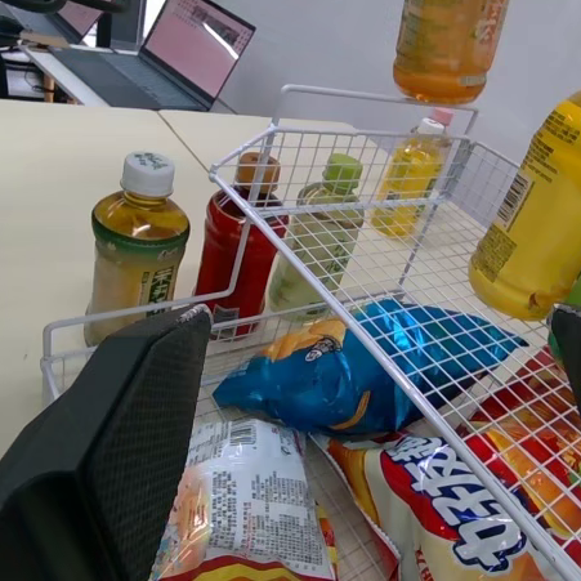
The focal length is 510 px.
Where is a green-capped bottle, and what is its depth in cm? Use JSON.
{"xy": [141, 227], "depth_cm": 30.5}
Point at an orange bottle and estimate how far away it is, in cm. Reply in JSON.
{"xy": [455, 1], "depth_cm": 26.6}
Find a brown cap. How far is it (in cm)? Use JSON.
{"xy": [272, 174], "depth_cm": 30.5}
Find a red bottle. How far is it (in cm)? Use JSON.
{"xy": [227, 220], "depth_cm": 35.4}
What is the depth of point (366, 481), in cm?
29.3
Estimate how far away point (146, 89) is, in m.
1.119
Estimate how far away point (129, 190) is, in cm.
29.9
